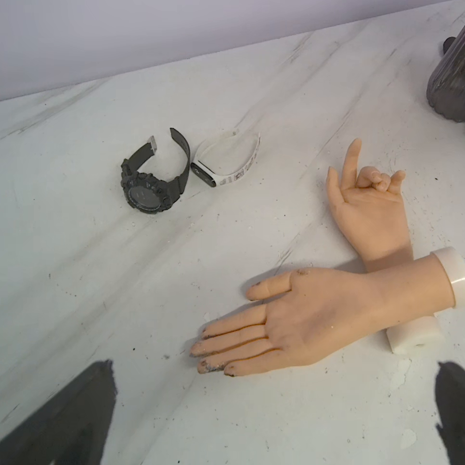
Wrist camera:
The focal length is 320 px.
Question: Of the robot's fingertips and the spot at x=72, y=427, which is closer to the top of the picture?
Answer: The robot's fingertips

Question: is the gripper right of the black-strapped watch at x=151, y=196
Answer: Yes

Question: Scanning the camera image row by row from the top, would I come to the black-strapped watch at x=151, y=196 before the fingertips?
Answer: Yes

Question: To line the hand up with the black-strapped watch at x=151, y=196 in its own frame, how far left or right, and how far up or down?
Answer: 5.7 inches left, then 3.2 inches down

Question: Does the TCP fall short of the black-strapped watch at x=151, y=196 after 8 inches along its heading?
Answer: Yes

